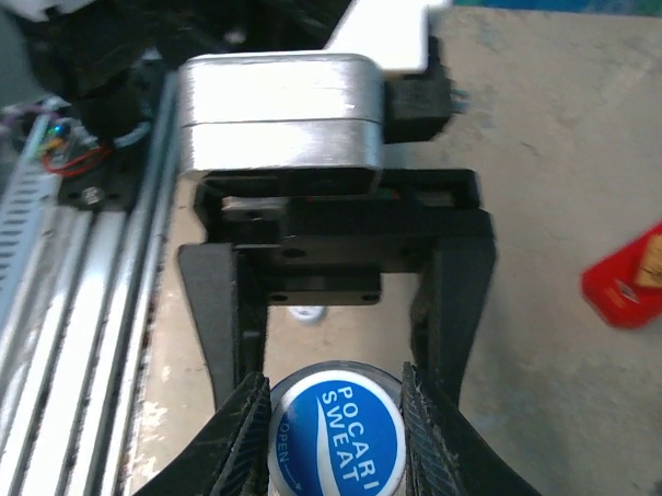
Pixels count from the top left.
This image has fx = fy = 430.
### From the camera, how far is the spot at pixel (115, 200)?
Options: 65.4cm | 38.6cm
38.6cm

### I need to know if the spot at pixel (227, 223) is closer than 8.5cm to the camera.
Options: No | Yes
No

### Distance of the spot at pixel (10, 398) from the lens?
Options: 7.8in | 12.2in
12.2in

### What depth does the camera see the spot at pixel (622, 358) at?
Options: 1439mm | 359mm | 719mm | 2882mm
359mm

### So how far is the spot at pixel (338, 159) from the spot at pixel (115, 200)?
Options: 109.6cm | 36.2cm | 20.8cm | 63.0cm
36.2cm

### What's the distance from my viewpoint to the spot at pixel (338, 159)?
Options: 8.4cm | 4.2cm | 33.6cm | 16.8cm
8.4cm

